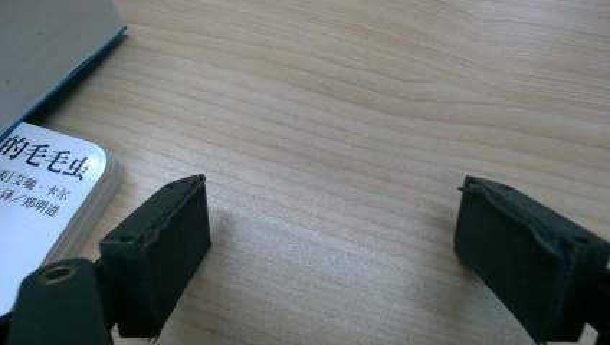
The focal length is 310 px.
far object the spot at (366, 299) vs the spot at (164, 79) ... spot at (164, 79)
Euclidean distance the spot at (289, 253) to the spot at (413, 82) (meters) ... 0.086
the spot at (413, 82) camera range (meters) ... 0.129
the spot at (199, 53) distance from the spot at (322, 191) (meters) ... 0.084
